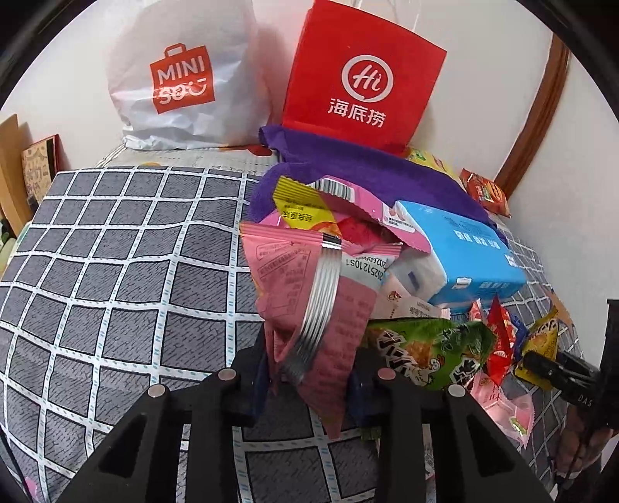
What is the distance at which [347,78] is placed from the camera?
27.1cm

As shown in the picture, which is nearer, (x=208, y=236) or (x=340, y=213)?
(x=340, y=213)

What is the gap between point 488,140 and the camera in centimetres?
44.7

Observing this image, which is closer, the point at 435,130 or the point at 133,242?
the point at 133,242

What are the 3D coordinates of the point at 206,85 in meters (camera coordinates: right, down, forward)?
(-0.128, -0.238, 0.221)

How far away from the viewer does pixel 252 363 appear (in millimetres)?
82

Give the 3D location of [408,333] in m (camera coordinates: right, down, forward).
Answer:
(0.051, 0.032, 0.109)

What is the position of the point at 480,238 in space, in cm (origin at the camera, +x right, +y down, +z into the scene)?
(16.2, -2.9, 17.7)

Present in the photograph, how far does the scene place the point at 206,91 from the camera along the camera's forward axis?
0.745 feet

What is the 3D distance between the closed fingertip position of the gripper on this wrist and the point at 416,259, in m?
0.094

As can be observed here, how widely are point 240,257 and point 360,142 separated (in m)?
0.305

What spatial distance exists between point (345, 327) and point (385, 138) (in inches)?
15.01

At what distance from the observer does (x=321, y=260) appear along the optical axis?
84mm

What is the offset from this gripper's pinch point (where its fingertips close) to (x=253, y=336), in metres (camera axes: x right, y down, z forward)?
(-0.030, 0.005, 0.003)

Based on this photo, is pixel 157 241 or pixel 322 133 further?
pixel 322 133

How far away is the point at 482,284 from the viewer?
0.146 m

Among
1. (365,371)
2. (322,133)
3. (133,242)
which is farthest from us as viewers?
(322,133)

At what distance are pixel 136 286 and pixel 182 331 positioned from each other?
0.160 ft

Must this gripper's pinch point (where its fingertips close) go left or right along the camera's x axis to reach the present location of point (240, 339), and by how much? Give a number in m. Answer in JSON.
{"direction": "left", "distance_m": 0.037}

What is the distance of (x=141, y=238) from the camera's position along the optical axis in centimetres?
15.6

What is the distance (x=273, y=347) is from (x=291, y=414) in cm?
5.1

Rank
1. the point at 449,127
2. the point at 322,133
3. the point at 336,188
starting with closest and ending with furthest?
1. the point at 336,188
2. the point at 322,133
3. the point at 449,127

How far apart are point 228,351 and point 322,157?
0.304 meters

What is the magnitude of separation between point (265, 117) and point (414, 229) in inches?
11.94

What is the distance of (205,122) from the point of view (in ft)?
0.872

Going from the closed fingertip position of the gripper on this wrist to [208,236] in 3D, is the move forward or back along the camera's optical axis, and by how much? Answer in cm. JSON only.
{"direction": "forward", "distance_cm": 4.2}

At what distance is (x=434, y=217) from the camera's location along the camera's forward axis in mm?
170
